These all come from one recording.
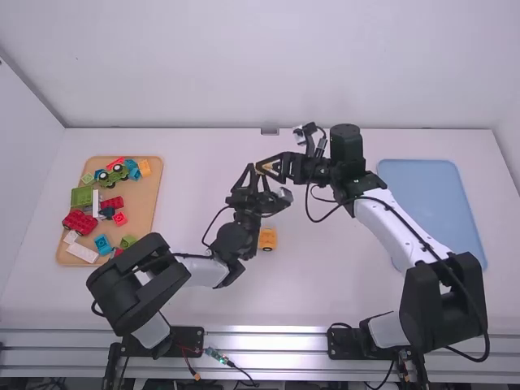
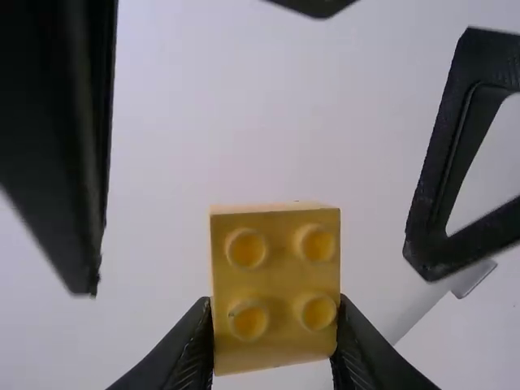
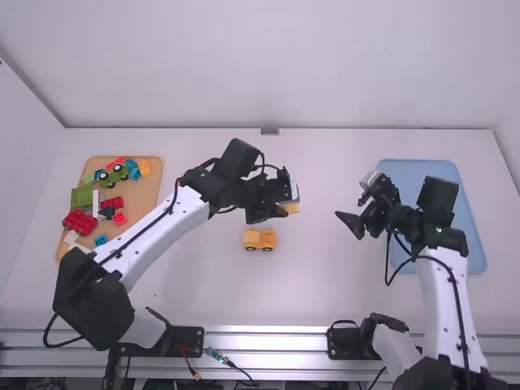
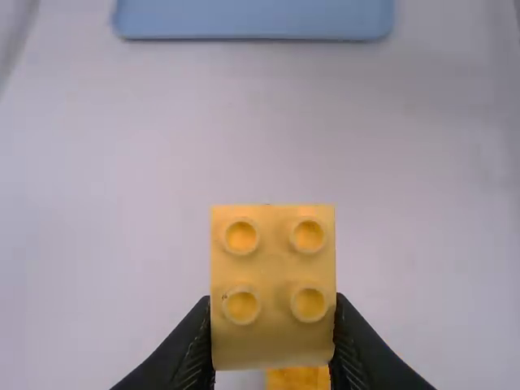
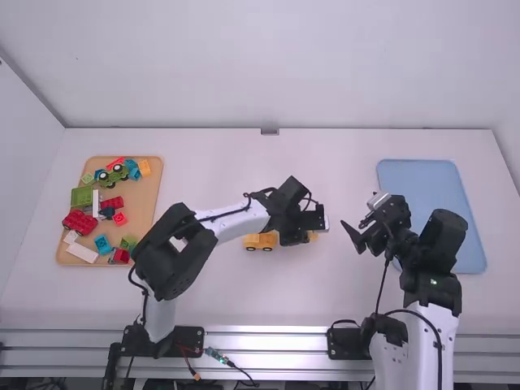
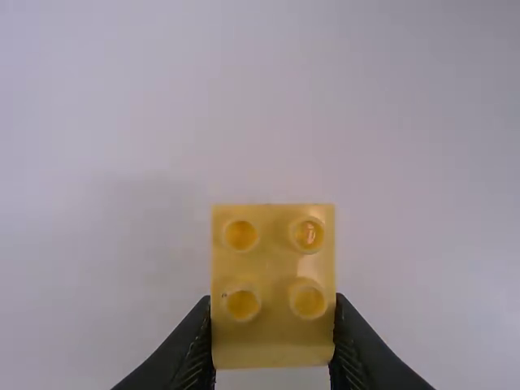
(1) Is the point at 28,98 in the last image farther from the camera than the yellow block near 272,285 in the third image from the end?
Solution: Yes
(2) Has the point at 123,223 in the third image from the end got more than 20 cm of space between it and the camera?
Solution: Yes
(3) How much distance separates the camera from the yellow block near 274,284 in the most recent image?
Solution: 7.9 cm
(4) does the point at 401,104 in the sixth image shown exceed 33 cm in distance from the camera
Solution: No
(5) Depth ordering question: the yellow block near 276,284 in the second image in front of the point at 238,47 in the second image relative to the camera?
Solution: Yes
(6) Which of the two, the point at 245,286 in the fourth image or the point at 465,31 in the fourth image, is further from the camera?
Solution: The point at 465,31 in the fourth image
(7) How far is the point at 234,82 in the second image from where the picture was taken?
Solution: 42.2 cm
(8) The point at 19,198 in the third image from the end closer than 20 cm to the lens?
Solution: No
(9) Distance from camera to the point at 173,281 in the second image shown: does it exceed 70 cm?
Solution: No
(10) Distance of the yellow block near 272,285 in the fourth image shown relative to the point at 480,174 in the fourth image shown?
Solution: 33.1 cm
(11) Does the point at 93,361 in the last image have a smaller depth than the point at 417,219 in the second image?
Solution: No
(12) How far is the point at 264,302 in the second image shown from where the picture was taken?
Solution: 7.4 cm
